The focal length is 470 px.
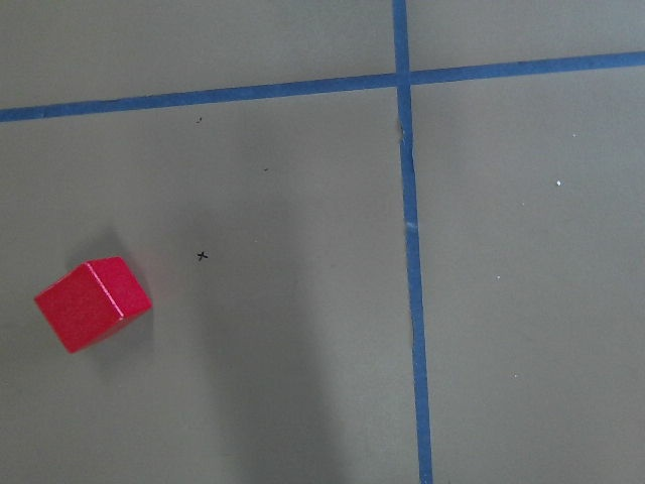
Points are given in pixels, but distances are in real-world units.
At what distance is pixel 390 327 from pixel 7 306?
1.034ft

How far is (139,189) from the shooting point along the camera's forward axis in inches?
14.61

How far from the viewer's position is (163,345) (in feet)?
1.237

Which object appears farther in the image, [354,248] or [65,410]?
[65,410]

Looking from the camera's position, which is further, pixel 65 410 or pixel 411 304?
pixel 65 410

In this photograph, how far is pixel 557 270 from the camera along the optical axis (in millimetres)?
351

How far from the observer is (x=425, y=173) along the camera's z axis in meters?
0.354

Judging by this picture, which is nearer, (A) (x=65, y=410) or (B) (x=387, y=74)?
(B) (x=387, y=74)

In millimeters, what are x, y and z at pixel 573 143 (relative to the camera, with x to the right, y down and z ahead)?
(186, -72, 345)

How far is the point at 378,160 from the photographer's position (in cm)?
35.6

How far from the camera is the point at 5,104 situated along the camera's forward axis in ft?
1.231

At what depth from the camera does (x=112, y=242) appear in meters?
0.376

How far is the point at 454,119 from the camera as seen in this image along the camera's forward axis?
1.151 ft

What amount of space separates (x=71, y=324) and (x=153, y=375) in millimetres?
81

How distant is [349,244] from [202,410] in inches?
7.09

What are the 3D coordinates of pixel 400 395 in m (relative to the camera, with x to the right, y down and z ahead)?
(0.060, 0.122, 0.365)

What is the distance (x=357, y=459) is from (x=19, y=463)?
28.5 cm

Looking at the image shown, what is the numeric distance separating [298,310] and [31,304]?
0.728ft

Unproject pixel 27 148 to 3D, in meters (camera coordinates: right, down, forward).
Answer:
(-0.239, -0.074, 0.376)

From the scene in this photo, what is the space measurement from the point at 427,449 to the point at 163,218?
277mm

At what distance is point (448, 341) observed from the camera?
36.0 cm
